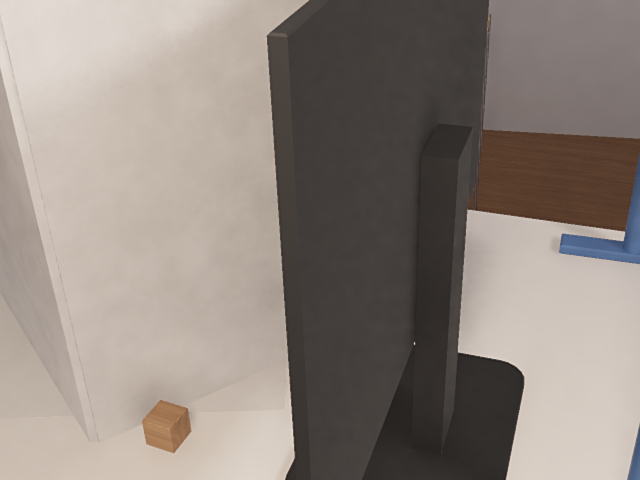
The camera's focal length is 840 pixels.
The depth of the block seen at (166, 426) is 704 mm.
From where the picture was taken, the point at (616, 221) is about 2764 mm away.
Along the camera's viewing axis, the point at (16, 114) is 570 mm out.
Seen from the camera, the point at (136, 407) lies at a depth of 736 mm.
From where the picture was taken, the point at (384, 439) is about 709 mm away.
Out of the point at (638, 299) and the point at (398, 176), closest to the camera is the point at (398, 176).
The range from the camera to the point at (38, 222) is 613 mm.
